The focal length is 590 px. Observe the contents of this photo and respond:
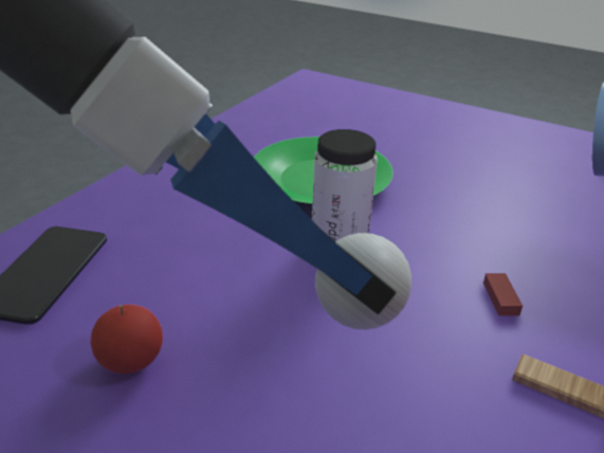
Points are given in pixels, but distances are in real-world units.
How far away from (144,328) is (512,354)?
34.8cm

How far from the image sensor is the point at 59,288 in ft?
2.033

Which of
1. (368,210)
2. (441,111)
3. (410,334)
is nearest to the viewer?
(410,334)

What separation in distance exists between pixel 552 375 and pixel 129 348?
37.7 cm

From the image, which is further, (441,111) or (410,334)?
(441,111)

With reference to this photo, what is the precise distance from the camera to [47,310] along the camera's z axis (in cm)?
59.8

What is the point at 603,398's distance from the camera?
507mm

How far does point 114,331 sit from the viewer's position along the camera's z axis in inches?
19.85

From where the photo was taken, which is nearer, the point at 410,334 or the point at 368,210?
the point at 410,334

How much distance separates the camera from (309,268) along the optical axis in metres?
0.672

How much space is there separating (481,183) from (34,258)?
0.599 m

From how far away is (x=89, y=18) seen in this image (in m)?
0.236

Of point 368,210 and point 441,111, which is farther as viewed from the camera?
point 441,111

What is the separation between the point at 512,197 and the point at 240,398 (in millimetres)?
502

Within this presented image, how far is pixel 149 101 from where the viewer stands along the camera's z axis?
0.240 meters

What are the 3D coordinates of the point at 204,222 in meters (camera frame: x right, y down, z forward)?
(-0.123, -0.005, 0.746)

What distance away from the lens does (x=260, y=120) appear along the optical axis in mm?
1018

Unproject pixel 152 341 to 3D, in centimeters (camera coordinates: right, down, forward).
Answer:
(-13.0, 10.0, 51.6)

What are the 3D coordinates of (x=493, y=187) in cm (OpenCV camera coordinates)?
(27.6, -5.6, 84.1)

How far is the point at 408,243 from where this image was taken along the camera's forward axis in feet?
2.355

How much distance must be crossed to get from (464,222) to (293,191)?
0.765 feet

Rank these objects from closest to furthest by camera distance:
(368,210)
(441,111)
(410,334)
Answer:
(410,334)
(368,210)
(441,111)

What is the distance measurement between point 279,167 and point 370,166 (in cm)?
25.8
